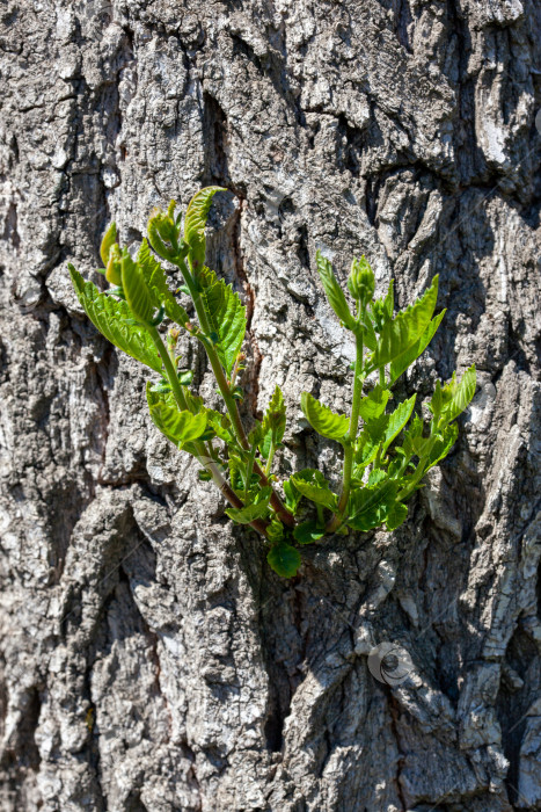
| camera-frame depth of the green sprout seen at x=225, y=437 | 37 centimeters |
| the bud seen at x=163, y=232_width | 1 centimeter |
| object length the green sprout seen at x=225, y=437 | 16 centimeters |
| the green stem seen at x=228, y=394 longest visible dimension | 11 centimeters |
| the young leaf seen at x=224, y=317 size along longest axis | 4 centimeters |
